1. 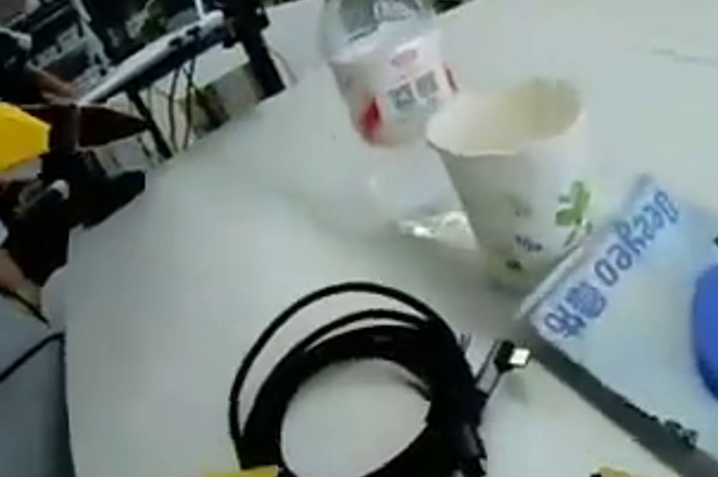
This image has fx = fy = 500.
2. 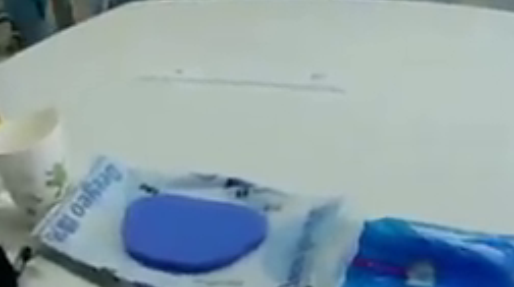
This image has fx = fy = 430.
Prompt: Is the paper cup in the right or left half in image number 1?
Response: Right.

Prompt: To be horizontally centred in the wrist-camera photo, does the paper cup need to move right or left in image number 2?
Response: Right.

